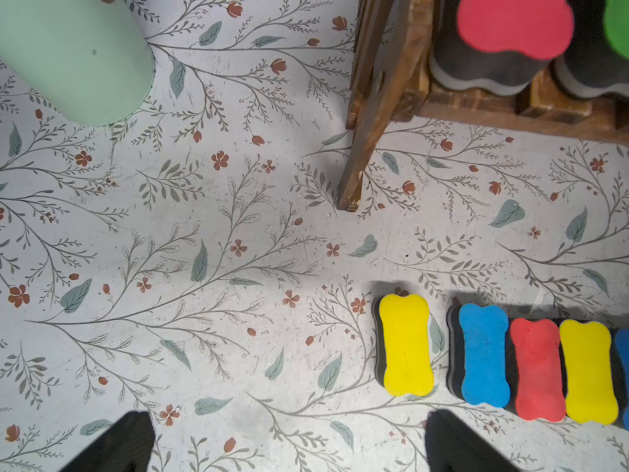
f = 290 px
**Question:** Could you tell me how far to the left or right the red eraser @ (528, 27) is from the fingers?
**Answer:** Right: 8 centimetres

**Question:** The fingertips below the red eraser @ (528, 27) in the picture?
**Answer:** Yes

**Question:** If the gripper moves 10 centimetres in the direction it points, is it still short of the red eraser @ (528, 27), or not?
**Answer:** No

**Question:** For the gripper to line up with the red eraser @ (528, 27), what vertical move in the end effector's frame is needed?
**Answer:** Up: 11 centimetres

